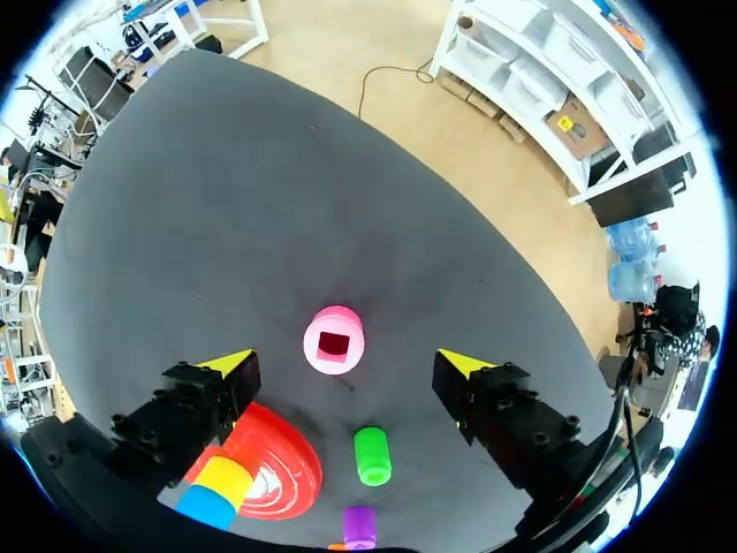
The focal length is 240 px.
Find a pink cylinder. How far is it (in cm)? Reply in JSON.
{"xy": [334, 342], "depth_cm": 13.4}
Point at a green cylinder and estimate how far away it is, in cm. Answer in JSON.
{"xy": [370, 440], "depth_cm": 16.0}
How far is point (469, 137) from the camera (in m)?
0.966
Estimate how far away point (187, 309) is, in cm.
17.9
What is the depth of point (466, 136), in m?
0.966
